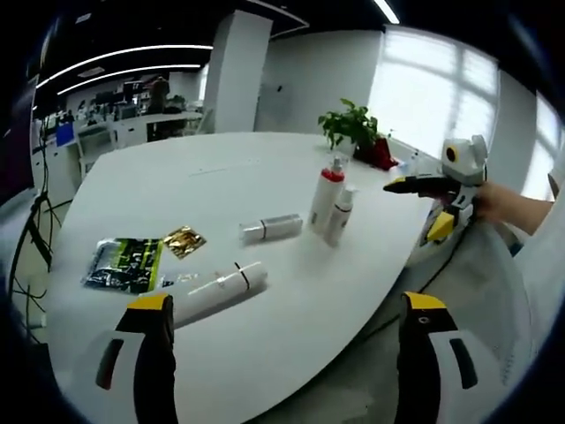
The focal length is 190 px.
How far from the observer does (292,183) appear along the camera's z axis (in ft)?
1.93

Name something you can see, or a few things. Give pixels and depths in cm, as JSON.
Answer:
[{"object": "gold sachet", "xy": [183, 239], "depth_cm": 30.4}, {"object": "short bottle", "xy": [271, 229], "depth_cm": 34.1}, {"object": "red collar", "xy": [332, 176], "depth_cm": 32.6}, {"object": "white table", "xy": [177, 181], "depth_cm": 48.0}, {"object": "long white tube", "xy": [216, 292], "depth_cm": 21.3}, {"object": "smaller white bottle", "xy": [338, 216], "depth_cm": 33.1}]

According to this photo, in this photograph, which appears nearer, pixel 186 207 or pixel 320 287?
pixel 320 287

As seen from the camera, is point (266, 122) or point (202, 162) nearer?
point (202, 162)

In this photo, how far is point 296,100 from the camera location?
293.2 centimetres

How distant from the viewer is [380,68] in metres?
1.79

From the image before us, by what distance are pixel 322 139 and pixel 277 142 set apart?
59.1cm

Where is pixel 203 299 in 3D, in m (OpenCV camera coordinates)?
(-0.105, 0.110, 0.203)

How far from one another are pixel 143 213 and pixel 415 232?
0.73 m

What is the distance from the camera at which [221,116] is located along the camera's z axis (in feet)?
8.31

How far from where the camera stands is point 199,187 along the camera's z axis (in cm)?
47.0

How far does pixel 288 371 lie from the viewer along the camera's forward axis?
159 mm

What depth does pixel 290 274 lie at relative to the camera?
0.29m

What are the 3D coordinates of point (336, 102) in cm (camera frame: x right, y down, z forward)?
(76.6, -167.2, 245.0)

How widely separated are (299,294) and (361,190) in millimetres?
516

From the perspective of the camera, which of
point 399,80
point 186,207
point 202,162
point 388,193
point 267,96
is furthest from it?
point 267,96

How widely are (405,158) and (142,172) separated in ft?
8.60

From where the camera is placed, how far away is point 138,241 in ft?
0.87
